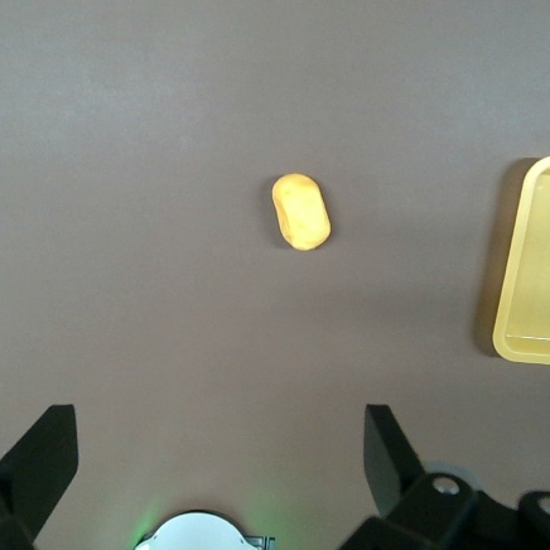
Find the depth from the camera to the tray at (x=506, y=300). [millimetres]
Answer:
605mm.
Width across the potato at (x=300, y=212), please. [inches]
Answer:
2.4in.
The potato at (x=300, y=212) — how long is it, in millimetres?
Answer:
93mm.
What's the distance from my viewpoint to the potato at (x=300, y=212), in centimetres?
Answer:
55.3cm.
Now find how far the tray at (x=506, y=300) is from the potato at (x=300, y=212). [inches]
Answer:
11.3in.
